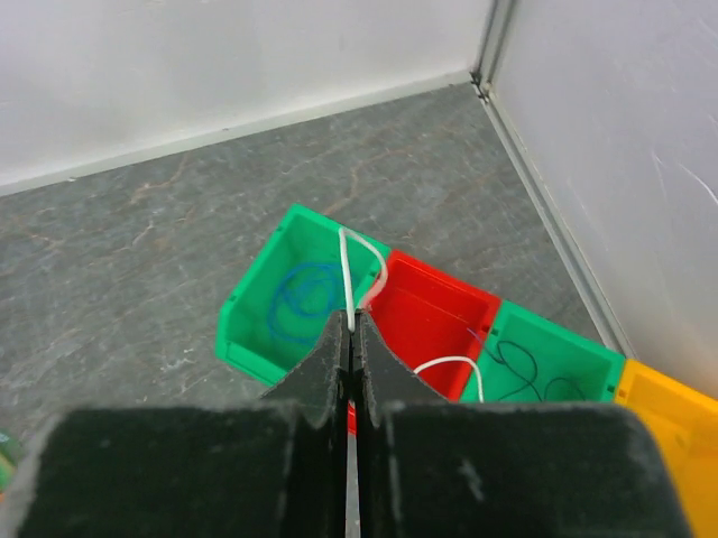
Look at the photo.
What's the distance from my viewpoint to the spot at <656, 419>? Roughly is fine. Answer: 45 cm.
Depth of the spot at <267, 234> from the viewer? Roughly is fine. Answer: 56 cm.
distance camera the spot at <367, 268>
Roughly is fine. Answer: 47 cm.
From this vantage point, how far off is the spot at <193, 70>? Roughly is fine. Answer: 55 cm.
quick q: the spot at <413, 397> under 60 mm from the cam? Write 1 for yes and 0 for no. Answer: 0
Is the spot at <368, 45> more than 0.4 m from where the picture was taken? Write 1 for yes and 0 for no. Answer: 1
